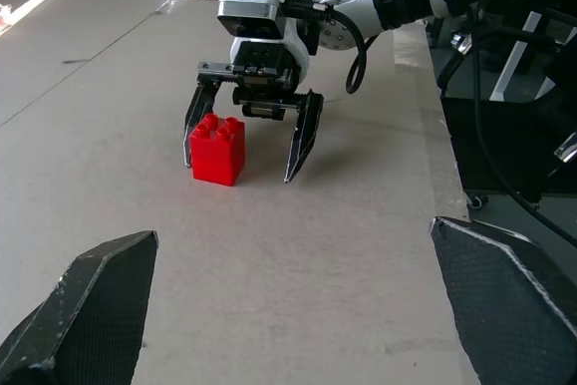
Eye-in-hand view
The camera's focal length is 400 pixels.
Q1. What would you say the width of the red cube is? I need it in cm. Number only.
A1. 3.9

